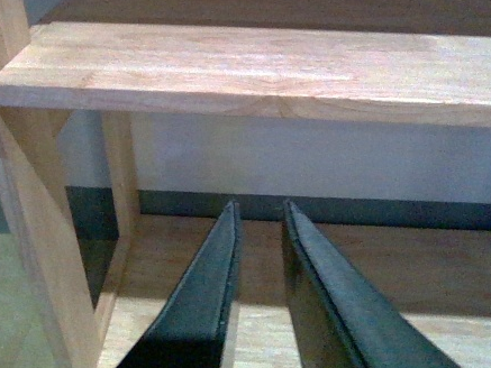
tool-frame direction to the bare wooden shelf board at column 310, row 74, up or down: Down
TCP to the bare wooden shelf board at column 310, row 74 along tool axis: 8 in
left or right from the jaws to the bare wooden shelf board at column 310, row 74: Right
